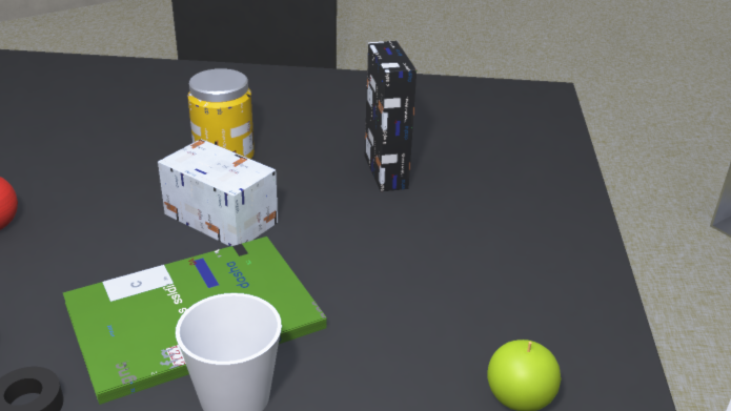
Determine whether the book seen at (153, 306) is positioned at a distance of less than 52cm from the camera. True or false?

False

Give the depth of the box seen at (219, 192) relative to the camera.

86.8cm

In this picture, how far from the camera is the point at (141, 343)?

74.6cm

